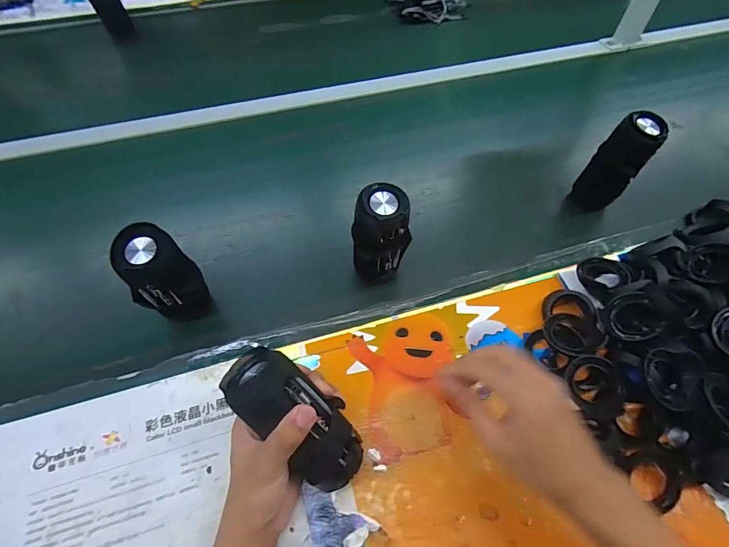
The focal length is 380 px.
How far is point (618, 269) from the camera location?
50.5 cm

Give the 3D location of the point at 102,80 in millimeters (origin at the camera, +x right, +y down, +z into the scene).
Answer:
(-846, -621, 1233)

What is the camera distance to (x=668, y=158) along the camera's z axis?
804 mm

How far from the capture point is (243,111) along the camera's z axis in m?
1.138

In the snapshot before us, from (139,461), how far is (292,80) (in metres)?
1.460

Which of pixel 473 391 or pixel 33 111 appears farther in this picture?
pixel 33 111

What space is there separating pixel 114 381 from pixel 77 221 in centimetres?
76.7

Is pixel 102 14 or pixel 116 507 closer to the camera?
pixel 116 507

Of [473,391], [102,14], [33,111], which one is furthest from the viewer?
[33,111]

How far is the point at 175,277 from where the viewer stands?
44.8 centimetres

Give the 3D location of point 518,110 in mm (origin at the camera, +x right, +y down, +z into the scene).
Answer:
(422, -447, 1046)

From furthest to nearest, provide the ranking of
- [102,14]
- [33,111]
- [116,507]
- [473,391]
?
[33,111] → [102,14] → [116,507] → [473,391]

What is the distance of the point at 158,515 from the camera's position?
0.389 m

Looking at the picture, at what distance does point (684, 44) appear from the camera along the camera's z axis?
93.3cm

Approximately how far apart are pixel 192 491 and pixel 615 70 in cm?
123.1

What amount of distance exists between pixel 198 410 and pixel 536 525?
1.252 feet

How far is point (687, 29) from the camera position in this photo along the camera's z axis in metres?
0.943

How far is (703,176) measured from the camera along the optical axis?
752mm

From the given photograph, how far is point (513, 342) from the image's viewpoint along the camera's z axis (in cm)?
49.3

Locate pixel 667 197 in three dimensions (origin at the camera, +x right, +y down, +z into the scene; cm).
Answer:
(60.8, -15.2, 76.7)

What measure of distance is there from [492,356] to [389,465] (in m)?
0.170

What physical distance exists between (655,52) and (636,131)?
0.626 m
